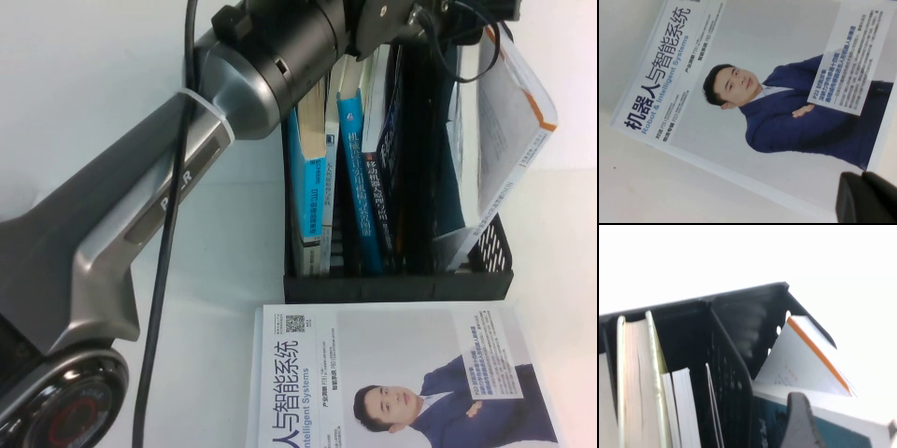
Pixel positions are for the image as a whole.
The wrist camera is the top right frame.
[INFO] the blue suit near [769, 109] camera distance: 11.4 inches.
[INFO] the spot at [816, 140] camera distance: 10.5 inches.
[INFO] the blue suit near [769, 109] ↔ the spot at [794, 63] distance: 2.2 inches.
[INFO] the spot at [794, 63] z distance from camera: 11.5 inches.
